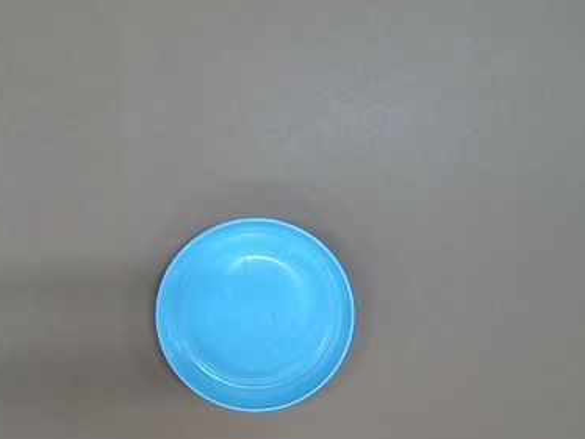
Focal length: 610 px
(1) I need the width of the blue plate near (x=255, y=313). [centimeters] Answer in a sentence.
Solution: The blue plate near (x=255, y=313) measures 19.9 centimetres across.
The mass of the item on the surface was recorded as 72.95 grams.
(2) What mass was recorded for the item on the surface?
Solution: The recorded mass of the item is 72.95 grams.
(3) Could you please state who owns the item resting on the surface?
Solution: The photo cannot show this.
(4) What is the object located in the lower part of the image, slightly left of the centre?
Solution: A round blue plate.
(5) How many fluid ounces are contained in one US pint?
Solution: One US pint contains 16 US fluid ounces.
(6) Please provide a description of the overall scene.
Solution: A single round, bright blue plate rests on a plain greyish-brown surface. It lies in the lower part of the view, slightly left of centre, and the rest of the surface is empty.
